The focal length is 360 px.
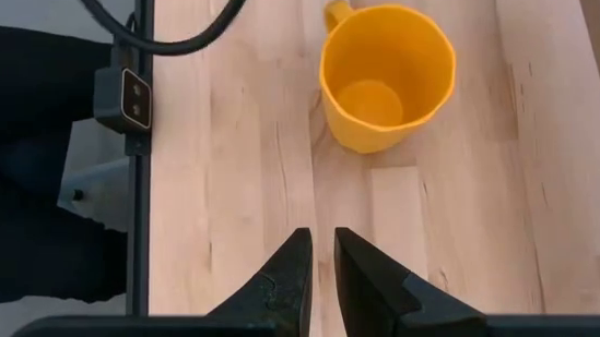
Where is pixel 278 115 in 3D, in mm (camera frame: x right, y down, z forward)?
(-21, -50, 334)

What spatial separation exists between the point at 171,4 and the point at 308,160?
0.710ft

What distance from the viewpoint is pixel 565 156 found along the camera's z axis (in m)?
0.315

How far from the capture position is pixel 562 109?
12.76 inches

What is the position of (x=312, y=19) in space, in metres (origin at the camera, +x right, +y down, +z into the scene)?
(0.012, -0.147, 0.354)

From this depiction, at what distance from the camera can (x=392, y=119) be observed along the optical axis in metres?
0.319

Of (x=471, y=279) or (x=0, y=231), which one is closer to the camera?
(x=471, y=279)

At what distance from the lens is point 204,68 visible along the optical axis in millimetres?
346

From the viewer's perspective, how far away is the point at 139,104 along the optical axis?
0.311m

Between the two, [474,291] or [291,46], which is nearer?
[474,291]

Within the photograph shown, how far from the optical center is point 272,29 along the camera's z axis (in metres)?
0.353

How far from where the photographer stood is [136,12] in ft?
1.178

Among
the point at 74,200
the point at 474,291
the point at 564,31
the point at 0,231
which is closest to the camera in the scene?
the point at 474,291

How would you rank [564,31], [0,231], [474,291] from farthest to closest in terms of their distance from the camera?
[0,231] > [564,31] > [474,291]

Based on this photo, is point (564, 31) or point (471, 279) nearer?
point (471, 279)

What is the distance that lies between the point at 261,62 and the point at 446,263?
24.9 cm

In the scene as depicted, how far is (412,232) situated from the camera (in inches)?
12.06

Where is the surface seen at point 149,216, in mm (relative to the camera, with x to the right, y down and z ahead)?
(-137, 44, 317)

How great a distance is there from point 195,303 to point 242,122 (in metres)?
0.167

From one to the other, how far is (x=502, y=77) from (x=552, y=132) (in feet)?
0.216

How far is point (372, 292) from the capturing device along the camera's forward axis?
71 millimetres

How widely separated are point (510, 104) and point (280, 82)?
0.213m

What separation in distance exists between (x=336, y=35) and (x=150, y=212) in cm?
21.9
